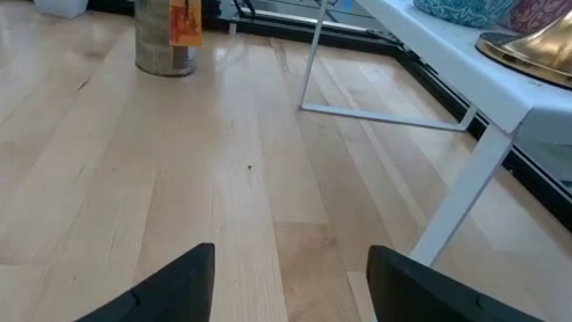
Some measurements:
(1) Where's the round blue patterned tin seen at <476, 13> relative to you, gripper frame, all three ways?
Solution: right by 4.4 inches / up by 3.1 inches / forward by 5.6 inches
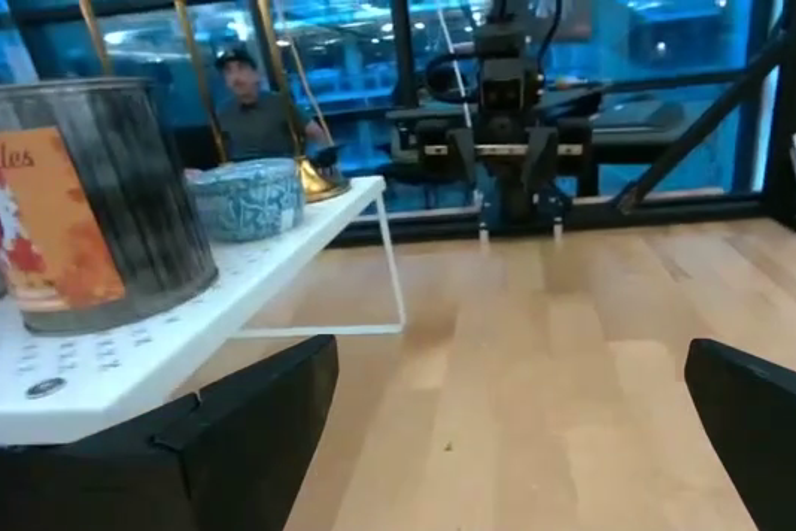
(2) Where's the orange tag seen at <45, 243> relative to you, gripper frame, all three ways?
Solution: left by 6.5 inches / up by 0.2 inches / forward by 2.8 inches
